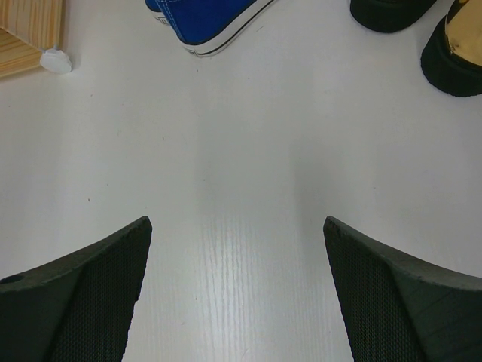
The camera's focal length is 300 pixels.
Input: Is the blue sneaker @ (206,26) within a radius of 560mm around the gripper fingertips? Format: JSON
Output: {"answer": true}
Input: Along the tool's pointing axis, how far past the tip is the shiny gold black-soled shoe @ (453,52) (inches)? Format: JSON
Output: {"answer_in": 5.4}
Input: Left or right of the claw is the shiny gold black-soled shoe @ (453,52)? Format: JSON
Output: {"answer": "right"}
